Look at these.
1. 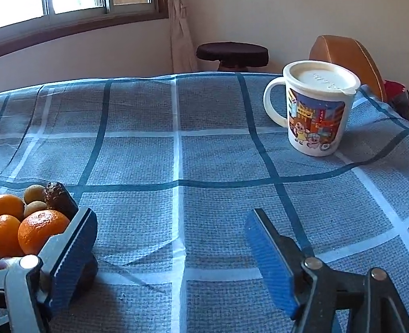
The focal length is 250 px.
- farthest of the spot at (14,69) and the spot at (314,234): The spot at (14,69).
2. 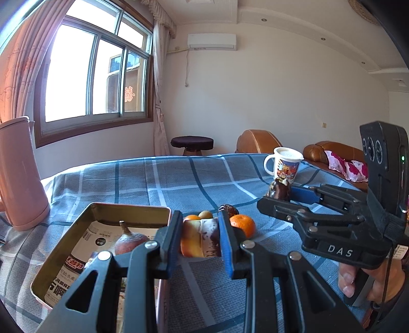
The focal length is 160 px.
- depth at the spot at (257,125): 231 centimeters.
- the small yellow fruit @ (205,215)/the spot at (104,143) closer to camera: The small yellow fruit @ (205,215).
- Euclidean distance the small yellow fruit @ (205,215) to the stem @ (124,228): 14 centimeters.
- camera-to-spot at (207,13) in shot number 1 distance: 211 centimeters.
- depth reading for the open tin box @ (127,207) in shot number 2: 23 centimeters.
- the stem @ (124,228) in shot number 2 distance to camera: 17 centimeters.
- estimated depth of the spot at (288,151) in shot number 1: 30 centimeters.
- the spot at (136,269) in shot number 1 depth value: 17 centimeters.
